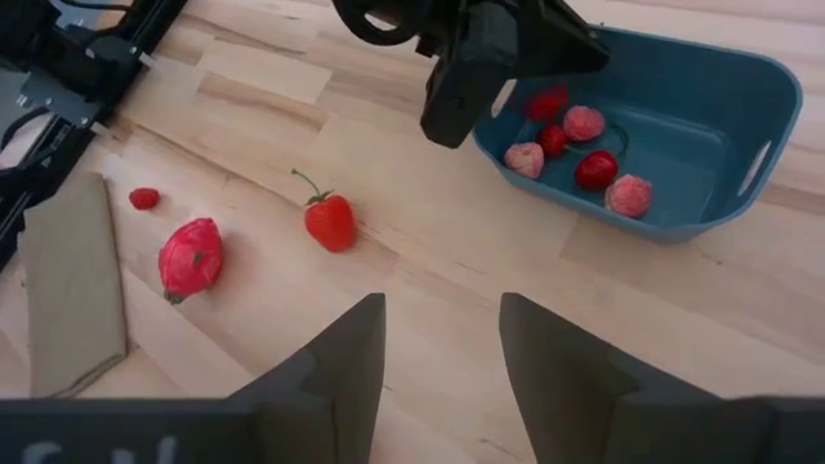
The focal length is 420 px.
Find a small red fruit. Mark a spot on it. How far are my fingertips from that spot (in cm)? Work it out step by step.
Where the fingertips would meet: pixel (450, 306), depth ≈ 10.9 cm
Small red fruit: pixel (328, 217), depth ≈ 31.8 cm
Forward = object depth - fingertip depth = 31.8 - 10.9 = 20.9 cm
Right of the fingertips ≈ -7.2 cm
Down from the fingertips ≈ -3.2 cm
Total distance = √(forward² + right² + down²) = √(20.9² + (-7.2)² + (-3.2)²) = 22.3 cm
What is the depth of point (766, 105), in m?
0.225
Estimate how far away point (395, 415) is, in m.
0.281
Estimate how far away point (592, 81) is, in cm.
29.0
